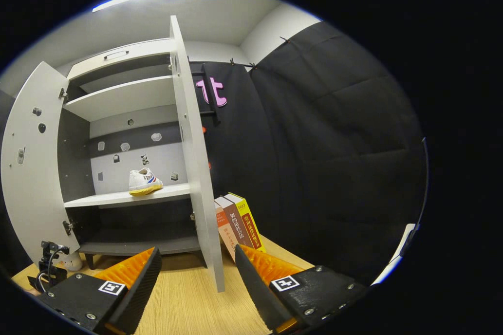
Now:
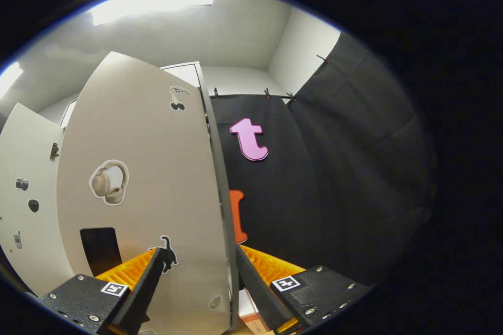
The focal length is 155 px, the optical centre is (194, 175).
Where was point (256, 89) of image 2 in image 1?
[225, 58]
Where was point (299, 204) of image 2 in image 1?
[254, 142]
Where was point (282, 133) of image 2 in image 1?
[240, 90]
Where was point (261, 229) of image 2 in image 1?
[222, 162]
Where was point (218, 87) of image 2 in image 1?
[190, 57]
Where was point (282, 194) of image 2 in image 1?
[238, 133]
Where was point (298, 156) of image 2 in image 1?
[253, 107]
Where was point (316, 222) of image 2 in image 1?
[272, 160]
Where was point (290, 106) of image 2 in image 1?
[251, 72]
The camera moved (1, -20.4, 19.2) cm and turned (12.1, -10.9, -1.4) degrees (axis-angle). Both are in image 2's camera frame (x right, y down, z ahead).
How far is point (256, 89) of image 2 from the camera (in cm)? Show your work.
Match in image 1: (225, 58)
Lens distortion: too large to triangulate
Depth: about 151.3 cm
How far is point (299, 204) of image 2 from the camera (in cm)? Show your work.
Match in image 1: (254, 142)
Lens distortion: too large to triangulate
Depth: about 66.5 cm
